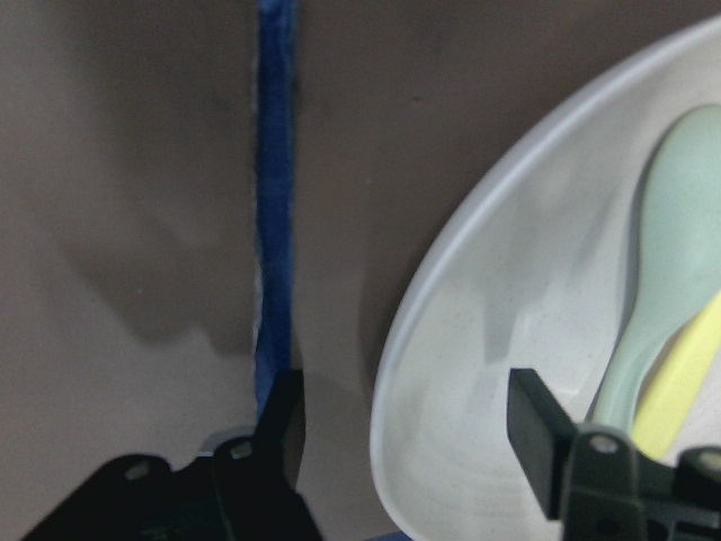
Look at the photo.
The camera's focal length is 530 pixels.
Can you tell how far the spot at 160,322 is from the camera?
It's 13.3cm away.

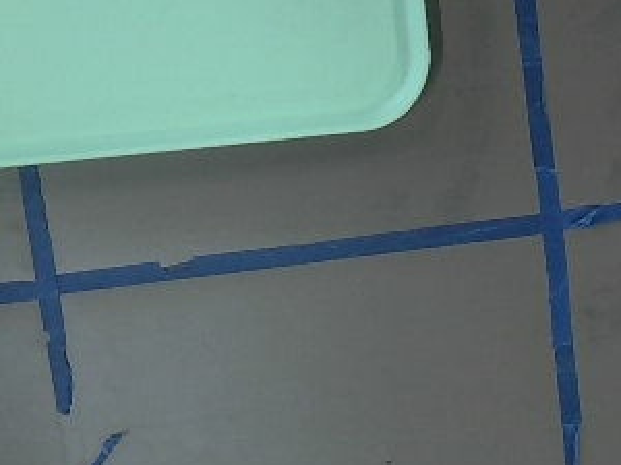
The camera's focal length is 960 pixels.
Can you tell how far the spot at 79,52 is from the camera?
It's 46.3cm away.

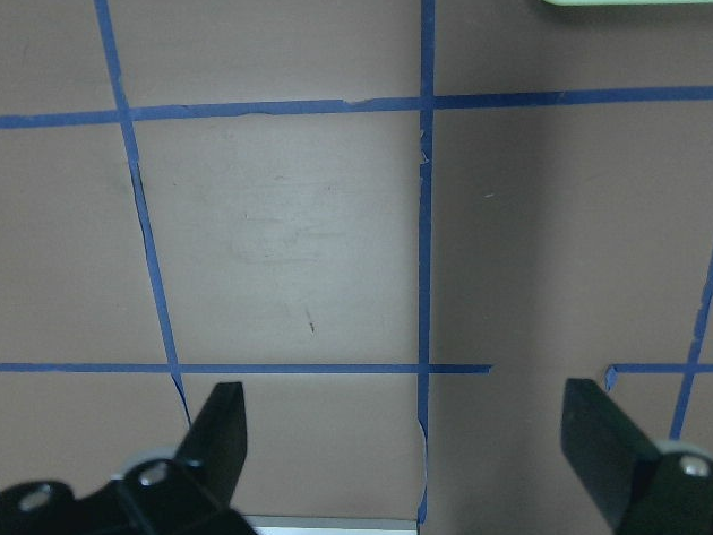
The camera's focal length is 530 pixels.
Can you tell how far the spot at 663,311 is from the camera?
It's 45.0cm away.

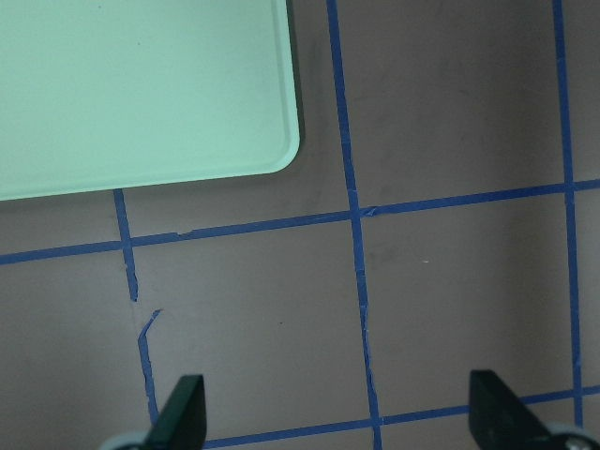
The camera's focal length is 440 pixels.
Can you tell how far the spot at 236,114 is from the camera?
It's 44.8cm away.

